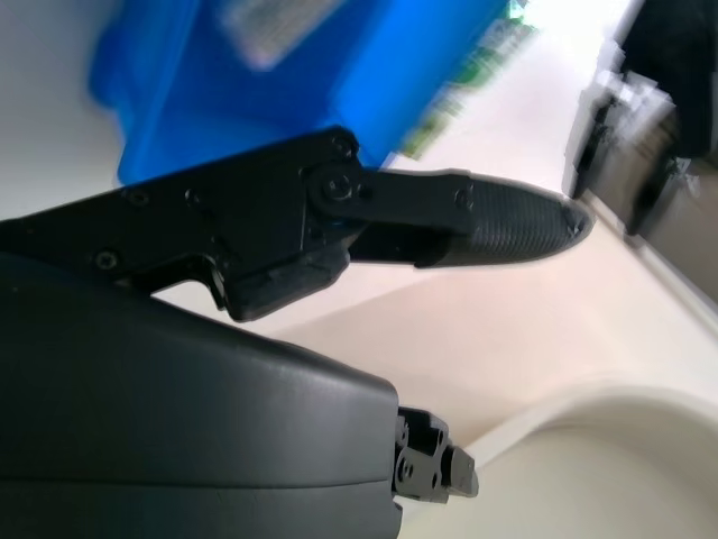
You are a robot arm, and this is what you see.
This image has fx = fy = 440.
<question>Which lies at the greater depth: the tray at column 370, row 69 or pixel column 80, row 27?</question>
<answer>tray at column 370, row 69</answer>
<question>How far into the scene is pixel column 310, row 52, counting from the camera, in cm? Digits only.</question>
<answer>27</answer>
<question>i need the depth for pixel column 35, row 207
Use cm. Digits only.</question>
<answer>28</answer>
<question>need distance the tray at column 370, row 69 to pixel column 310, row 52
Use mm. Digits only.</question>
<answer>42</answer>
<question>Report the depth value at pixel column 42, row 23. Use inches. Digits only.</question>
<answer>8</answer>
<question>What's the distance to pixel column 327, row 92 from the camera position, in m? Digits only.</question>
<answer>0.30</answer>
